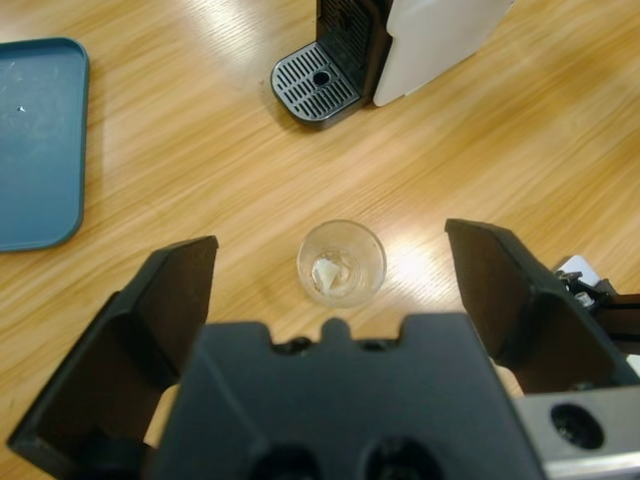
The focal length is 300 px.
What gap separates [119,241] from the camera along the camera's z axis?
30.7 centimetres

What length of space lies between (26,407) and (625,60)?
851 millimetres

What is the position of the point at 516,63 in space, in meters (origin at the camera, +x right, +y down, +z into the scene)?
(0.259, -0.233, 0.397)

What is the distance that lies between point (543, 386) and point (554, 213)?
366mm

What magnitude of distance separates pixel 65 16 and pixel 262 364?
51.3 cm

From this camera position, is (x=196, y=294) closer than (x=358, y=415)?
No

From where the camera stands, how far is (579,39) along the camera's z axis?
41.7cm

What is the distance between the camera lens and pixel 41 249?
0.295m

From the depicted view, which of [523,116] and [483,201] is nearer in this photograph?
[483,201]

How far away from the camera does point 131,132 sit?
0.333m

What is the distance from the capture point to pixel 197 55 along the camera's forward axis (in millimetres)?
360

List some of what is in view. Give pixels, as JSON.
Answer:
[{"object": "clear glass tumbler", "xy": [342, 261]}]

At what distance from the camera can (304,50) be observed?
1.121 feet

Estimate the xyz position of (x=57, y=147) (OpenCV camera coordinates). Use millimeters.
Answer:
(-276, -97, 321)

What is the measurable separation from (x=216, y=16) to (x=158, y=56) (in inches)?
3.39

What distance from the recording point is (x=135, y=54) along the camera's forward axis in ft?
1.162

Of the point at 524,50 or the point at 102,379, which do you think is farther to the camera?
the point at 524,50

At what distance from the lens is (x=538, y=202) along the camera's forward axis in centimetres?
35.4
